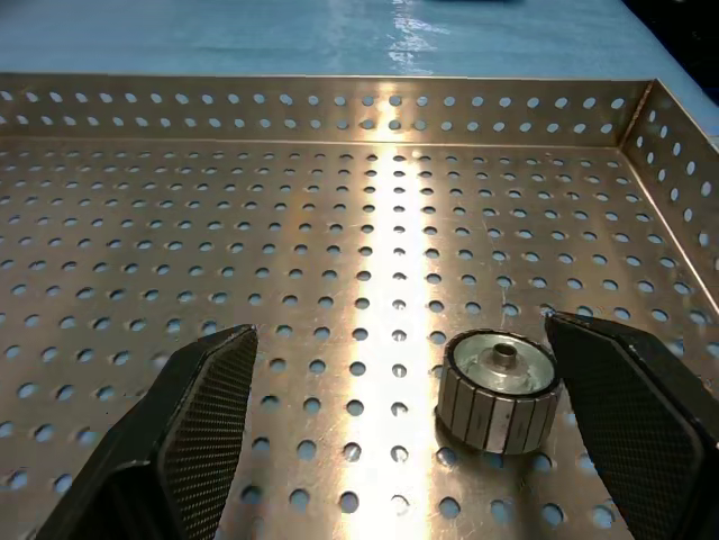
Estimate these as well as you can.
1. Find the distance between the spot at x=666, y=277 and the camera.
About 20.0 cm from the camera.
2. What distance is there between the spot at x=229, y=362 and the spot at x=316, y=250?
It comes to 13.2 cm.
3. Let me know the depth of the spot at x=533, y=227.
The camera is 22.1 cm from the spot at x=533, y=227.
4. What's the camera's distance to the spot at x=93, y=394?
Its depth is about 16.8 cm.
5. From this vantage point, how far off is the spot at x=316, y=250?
The camera is 21.4 cm from the spot at x=316, y=250.
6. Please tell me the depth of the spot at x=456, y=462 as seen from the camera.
Approximately 14.8 cm.
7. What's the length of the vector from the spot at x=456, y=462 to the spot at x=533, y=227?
12.5 cm
